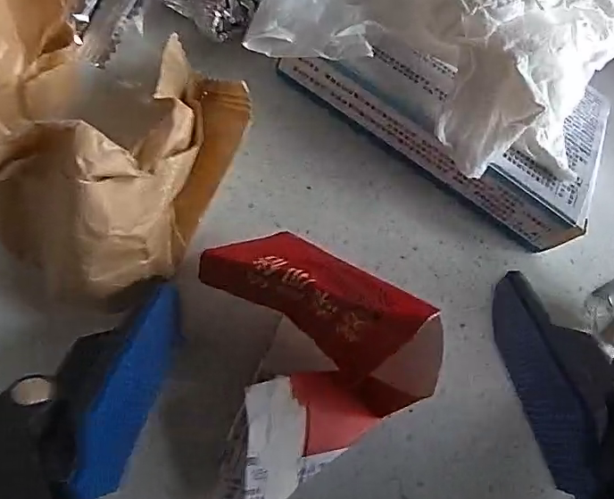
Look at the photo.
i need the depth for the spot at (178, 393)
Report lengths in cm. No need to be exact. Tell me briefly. I'd say 12 centimeters.
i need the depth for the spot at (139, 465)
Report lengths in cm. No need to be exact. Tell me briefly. I'd say 12 centimeters.
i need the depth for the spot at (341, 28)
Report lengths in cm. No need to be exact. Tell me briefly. I'd say 14 centimeters.
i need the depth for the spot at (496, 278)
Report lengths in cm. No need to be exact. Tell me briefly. I'd say 16 centimeters.
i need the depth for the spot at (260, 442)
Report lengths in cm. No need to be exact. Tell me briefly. I'd say 11 centimeters.
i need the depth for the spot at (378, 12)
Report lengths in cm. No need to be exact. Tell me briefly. I'd say 14 centimeters.
